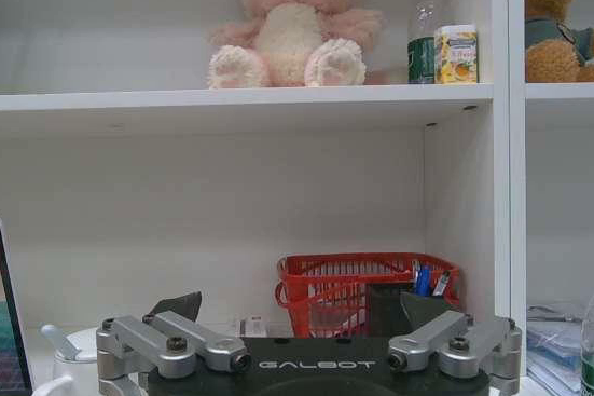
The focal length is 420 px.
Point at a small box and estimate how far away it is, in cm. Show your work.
Position in the image: (455, 41)
Endpoints: (436, 55), (477, 54)
Span in pixels = √((477 - 436)² + (55 - 54)²) = 41 px
True span ≈ 4.8 cm
Depth = focal length × true span / span in pixels = 420 × 4.8 / 41 = 49.2 cm
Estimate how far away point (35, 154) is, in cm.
71.9
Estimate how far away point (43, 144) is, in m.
0.718
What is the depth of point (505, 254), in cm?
49.3
